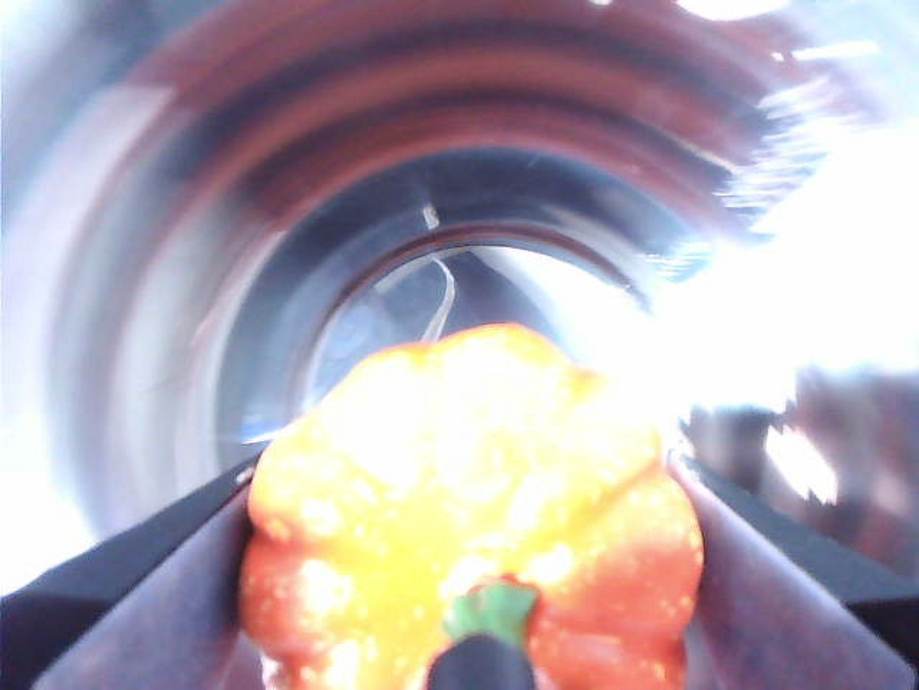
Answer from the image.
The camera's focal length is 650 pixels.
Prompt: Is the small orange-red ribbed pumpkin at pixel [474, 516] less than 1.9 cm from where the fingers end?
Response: No.

